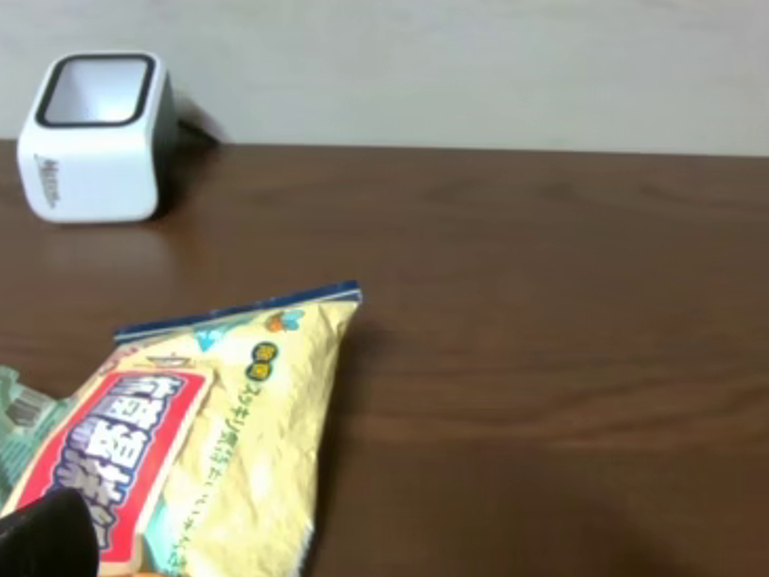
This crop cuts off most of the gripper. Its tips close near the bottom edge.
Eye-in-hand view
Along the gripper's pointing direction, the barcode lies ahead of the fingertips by one hundred seventy-five millimetres.
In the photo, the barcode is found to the left of the gripper.
